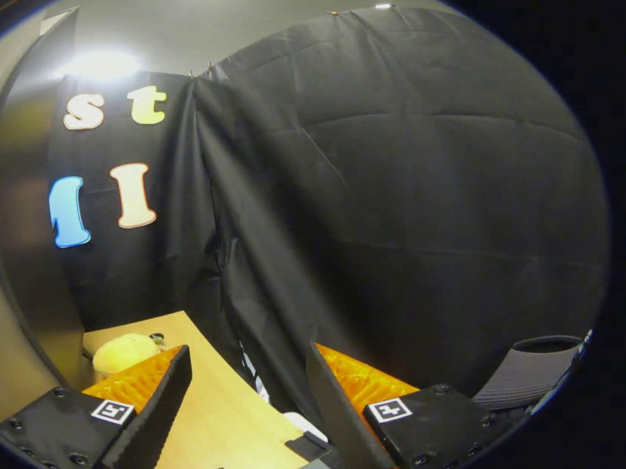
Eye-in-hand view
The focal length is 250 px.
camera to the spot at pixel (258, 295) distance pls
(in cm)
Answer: 86.8 centimeters
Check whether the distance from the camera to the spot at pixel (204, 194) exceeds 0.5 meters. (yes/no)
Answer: yes
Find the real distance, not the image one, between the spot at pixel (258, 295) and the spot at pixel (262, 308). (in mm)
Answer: 58 millimeters
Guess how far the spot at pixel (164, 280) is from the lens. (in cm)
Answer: 88.4 centimeters
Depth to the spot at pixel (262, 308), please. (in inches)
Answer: 33.5 inches
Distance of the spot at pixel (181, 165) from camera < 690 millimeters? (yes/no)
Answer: no
